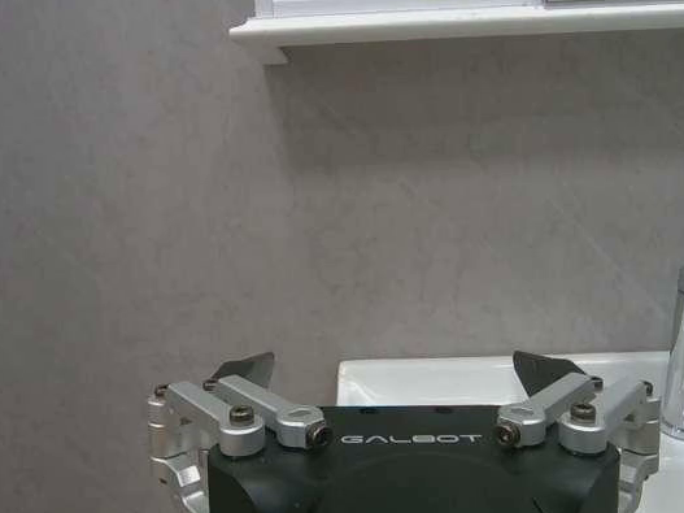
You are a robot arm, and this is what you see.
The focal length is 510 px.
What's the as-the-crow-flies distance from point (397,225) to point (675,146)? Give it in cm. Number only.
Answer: 33.7
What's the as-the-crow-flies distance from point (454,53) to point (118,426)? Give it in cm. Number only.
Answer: 64.4
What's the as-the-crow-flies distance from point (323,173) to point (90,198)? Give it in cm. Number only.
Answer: 29.5
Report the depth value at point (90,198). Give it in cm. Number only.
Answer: 64.7
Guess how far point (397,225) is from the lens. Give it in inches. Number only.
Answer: 24.2
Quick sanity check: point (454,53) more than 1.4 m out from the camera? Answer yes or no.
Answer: no
